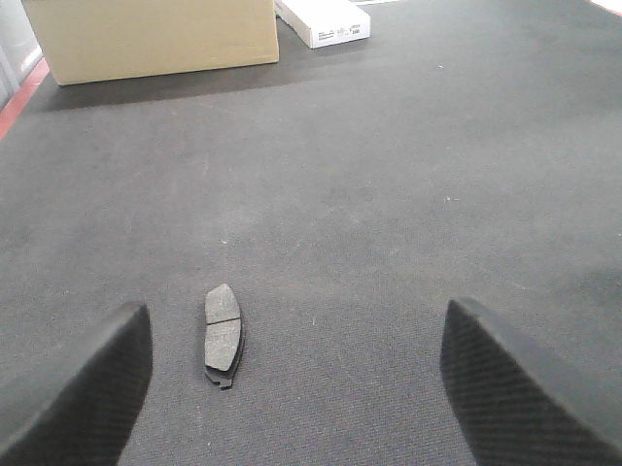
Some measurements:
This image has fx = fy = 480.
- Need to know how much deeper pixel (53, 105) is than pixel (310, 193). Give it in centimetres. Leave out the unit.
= 28.6
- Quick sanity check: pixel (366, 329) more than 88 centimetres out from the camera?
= no
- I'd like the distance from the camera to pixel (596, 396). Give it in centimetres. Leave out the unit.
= 7.6
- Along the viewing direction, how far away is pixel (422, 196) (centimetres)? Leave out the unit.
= 59.4
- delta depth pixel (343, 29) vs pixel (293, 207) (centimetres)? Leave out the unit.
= 42.6
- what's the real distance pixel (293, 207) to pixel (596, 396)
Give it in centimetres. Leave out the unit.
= 52.9
